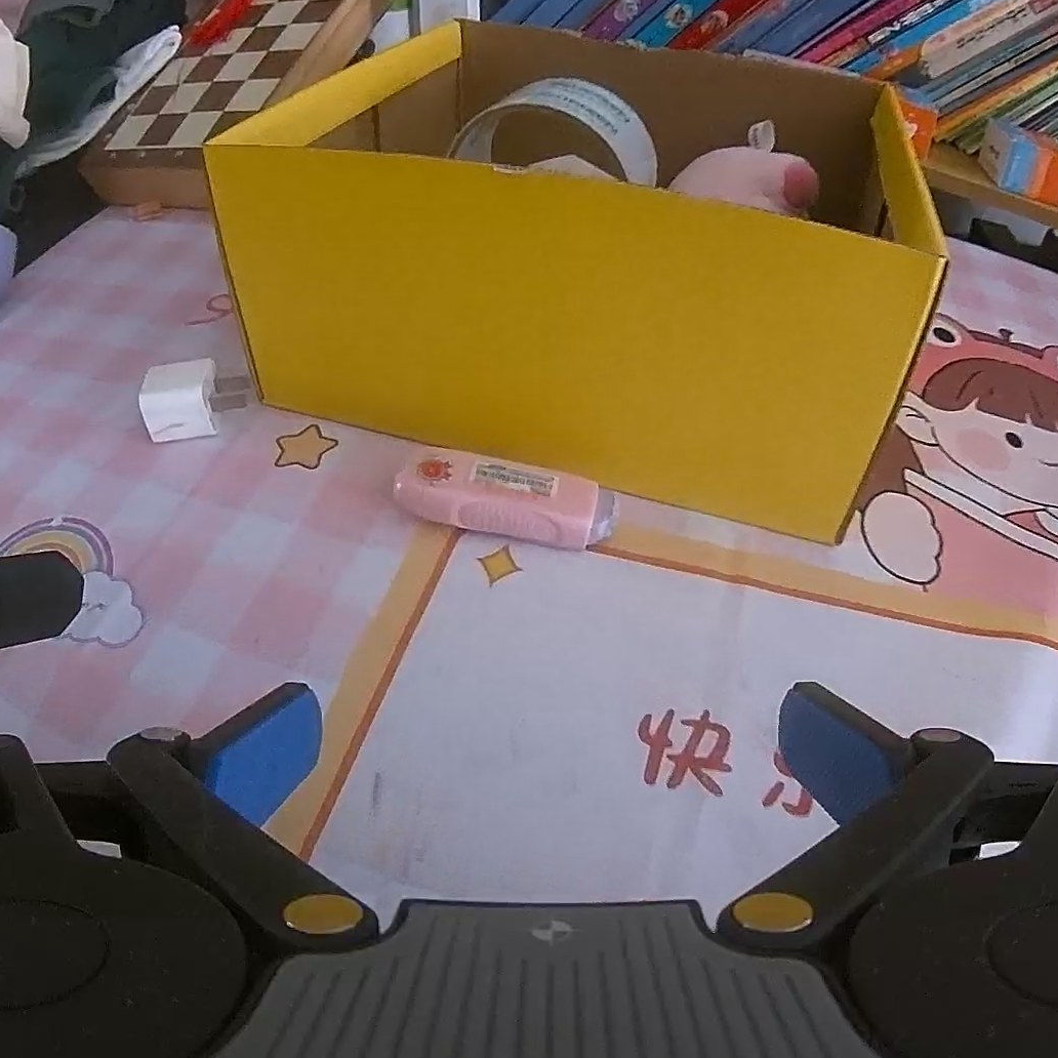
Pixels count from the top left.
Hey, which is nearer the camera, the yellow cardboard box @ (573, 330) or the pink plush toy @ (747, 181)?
the yellow cardboard box

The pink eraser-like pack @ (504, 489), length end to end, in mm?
roughly 73 millimeters

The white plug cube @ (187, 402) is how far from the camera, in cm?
roughly 27.7 centimeters

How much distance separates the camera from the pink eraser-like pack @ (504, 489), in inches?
roughly 9.9 inches

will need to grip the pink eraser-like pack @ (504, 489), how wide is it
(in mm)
roughly 25 millimeters

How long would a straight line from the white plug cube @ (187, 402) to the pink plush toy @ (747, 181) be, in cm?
roughly 25.4 centimeters

